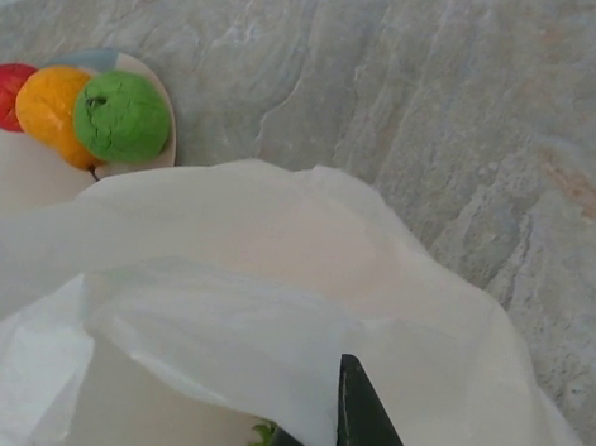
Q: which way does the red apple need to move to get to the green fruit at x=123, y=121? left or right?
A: Right
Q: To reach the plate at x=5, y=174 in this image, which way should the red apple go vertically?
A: Down
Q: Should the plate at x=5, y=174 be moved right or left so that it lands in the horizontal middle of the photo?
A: Right
